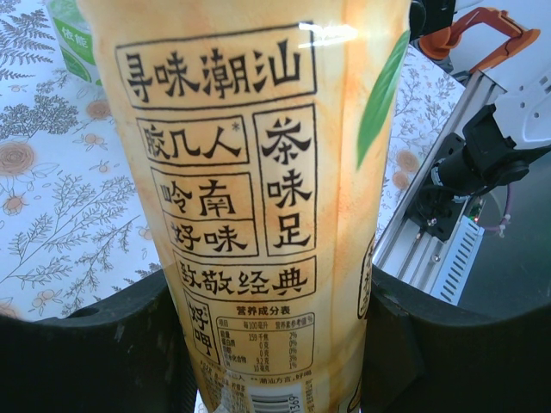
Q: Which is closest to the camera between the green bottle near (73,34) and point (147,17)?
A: Point (147,17)
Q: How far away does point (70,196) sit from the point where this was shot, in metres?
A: 0.355 metres
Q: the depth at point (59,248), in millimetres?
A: 333 millimetres
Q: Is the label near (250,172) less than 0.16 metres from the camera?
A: Yep
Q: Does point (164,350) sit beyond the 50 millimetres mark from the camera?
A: Yep
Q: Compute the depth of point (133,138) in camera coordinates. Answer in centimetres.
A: 6.9 centimetres
